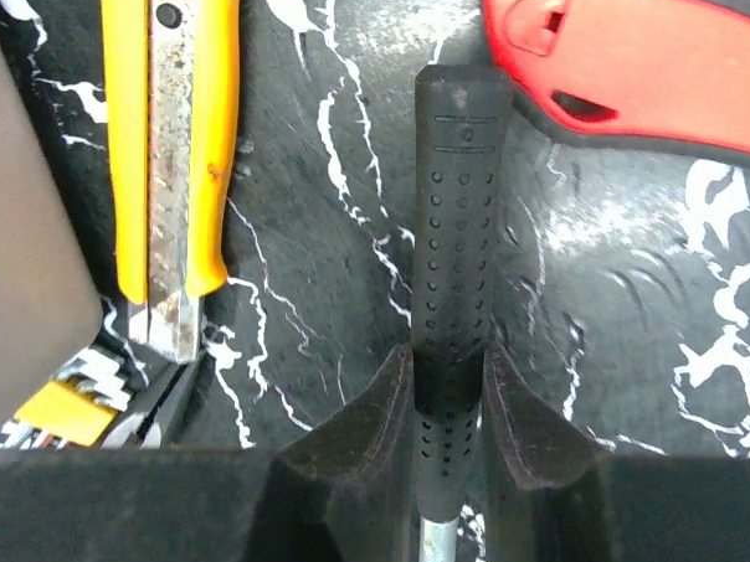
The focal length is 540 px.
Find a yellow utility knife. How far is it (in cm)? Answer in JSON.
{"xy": [168, 22], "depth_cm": 12.5}
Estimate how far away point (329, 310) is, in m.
0.17
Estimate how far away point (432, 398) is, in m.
0.14
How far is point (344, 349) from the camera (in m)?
0.17
